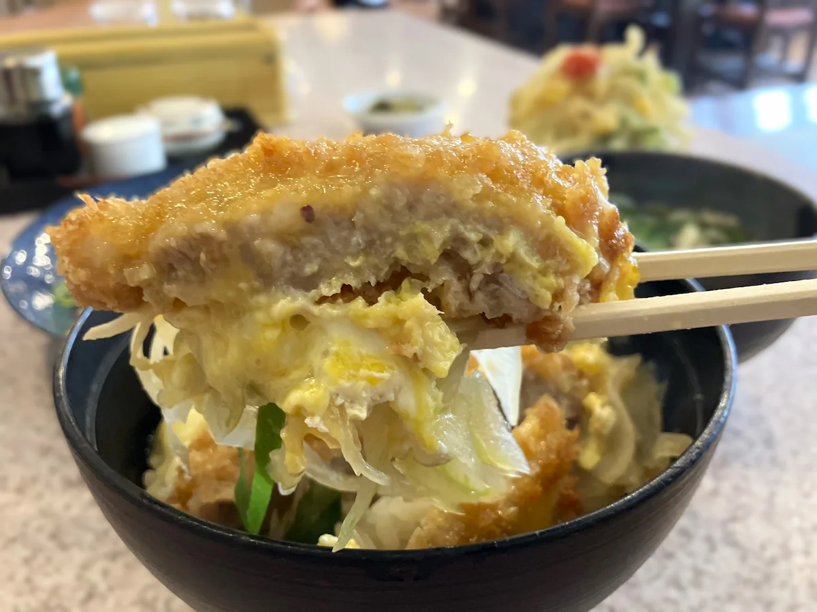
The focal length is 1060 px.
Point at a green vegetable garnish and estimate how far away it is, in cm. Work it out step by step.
Location: (260, 474)
Edge pixels: (246, 529), (271, 403)
Size in the image = √((271 - 246)² + (529 - 403)²) = 128 px
Physical size ≈ 2.6 cm
Distance from the camera = focal length × physical size / size in the image = 1060 × 2.6 / 128 = 21.5 cm
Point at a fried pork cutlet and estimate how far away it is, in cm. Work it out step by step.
Location: (363, 230)
Edge pixels: (53, 234), (621, 226)
Size in the image = √((621 - 53)² + (234 - 226)²) = 568 px
Physical size ≈ 10.1 cm
Distance from the camera = focal length × physical size / size in the image = 1060 × 10.1 / 568 = 18.8 cm
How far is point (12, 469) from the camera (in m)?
0.288
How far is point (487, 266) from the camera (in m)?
0.189
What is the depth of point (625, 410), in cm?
24.7
